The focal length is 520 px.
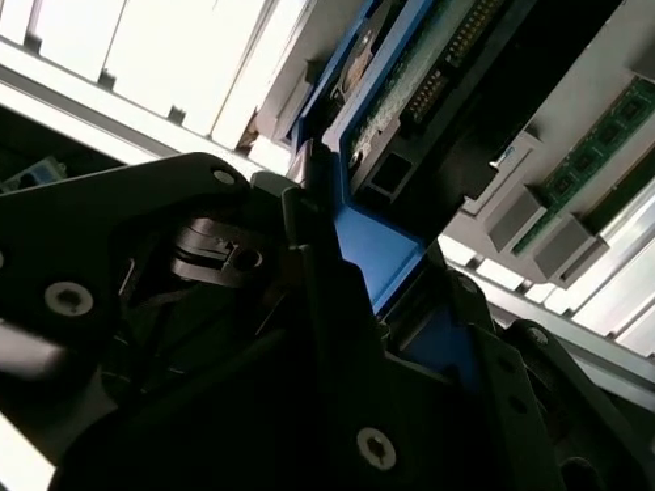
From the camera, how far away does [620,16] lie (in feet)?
0.81

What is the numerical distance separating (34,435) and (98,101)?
9.92 inches

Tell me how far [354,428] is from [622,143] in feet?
0.79

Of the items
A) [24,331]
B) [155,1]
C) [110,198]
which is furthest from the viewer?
[155,1]

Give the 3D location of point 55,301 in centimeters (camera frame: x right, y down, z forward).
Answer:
(-3.5, 0.7, 6.6)

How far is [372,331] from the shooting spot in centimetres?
8.7

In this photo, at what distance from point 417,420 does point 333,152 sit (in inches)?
3.54

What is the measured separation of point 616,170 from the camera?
287 millimetres

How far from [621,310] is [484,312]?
28.1 cm

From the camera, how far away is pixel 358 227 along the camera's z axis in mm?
123

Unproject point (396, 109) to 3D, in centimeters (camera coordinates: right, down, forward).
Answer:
(1.6, -3.3, 12.4)

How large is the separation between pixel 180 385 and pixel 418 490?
0.04 meters

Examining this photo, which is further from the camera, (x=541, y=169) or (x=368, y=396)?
(x=541, y=169)

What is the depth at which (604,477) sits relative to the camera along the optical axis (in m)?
0.09

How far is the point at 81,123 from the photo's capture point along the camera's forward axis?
0.915 feet

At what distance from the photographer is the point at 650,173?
0.28 meters

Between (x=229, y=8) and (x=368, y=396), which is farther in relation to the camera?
(x=229, y=8)

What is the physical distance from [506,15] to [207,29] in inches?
7.43

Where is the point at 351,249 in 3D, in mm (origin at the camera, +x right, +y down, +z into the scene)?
(6, 1, 125)

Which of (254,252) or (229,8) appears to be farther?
(229,8)

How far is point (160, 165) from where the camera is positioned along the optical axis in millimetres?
103

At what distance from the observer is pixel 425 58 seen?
0.395 ft

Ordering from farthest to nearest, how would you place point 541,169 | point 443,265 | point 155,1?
point 541,169
point 155,1
point 443,265
